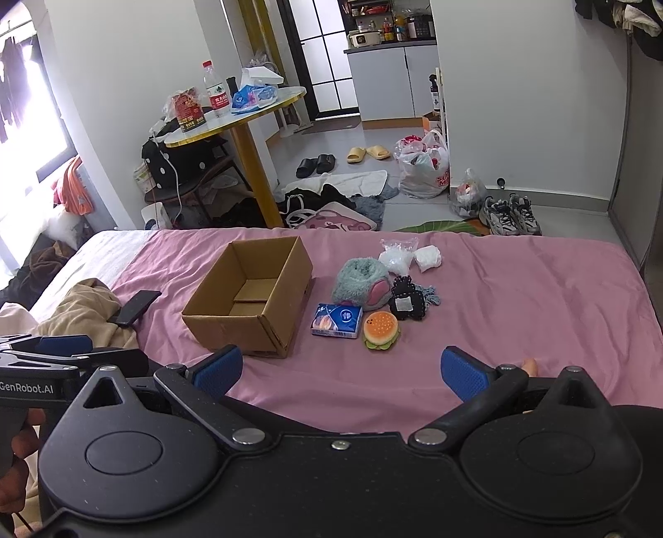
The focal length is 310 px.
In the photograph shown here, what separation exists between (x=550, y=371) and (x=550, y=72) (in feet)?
4.03

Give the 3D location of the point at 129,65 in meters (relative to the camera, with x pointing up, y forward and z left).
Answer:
(1.116, 1.074, 1.134)

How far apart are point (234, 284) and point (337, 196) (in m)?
1.05

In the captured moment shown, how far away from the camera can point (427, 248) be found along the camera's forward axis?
1.679 feet

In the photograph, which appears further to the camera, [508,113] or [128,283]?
[508,113]

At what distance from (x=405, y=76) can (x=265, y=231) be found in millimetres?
2079

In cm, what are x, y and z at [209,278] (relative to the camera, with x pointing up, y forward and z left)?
(-1.0, 49.0, 22.3)

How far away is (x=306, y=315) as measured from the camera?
0.49 metres

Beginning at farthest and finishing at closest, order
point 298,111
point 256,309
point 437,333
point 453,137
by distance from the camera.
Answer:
point 298,111, point 453,137, point 256,309, point 437,333

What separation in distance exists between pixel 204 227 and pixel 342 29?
233.4 cm

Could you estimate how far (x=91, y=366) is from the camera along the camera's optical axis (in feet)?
0.38

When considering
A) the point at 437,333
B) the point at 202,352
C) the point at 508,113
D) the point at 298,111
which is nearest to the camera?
the point at 437,333

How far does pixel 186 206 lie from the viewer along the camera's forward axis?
1.35 metres

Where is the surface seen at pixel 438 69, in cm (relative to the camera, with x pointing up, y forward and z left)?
(103.0, 125.7, -49.6)

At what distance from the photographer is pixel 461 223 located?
1277mm

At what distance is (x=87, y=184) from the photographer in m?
1.46

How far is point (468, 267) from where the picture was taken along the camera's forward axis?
48.9 cm

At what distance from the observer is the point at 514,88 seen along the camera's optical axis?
959 mm

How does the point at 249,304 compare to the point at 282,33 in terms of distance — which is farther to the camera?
the point at 282,33

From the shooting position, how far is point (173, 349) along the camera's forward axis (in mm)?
494

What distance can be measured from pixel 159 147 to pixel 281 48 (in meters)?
2.18

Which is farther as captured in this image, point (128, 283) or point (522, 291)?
point (128, 283)

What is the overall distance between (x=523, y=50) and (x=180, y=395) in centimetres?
141.6
